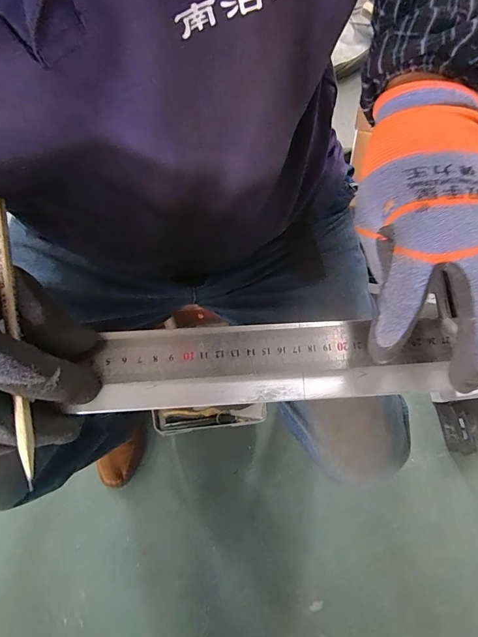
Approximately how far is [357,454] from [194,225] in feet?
1.041

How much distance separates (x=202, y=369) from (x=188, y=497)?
2.480 ft

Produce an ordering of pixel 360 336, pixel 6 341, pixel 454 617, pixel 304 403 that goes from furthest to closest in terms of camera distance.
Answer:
pixel 454 617, pixel 304 403, pixel 360 336, pixel 6 341

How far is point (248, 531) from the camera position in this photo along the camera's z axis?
875 millimetres

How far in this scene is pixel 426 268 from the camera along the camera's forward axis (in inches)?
7.30

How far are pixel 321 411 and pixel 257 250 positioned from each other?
20.9 centimetres

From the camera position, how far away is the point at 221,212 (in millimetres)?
307

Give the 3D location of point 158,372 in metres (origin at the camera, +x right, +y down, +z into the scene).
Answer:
(-0.050, 0.033, 0.245)

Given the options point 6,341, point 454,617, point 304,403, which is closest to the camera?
point 6,341

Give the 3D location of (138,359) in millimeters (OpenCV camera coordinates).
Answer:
(-63, 25, 247)

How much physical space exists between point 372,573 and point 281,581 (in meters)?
0.203

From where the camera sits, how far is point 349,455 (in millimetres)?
434

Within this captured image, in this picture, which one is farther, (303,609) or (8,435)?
(303,609)

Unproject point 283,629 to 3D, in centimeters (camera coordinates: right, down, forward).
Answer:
(9.8, 62.6, 81.3)

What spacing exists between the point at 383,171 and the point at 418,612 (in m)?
0.978

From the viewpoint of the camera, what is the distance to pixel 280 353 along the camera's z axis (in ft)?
0.796

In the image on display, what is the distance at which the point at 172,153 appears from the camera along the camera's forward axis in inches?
9.46

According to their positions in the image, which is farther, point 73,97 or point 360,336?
point 360,336

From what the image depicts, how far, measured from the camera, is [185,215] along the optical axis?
30.9 cm

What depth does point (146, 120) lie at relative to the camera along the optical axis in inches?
8.37

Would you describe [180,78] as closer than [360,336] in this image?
Yes

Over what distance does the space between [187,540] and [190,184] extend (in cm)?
84.5

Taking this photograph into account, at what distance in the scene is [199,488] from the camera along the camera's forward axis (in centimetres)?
90.1
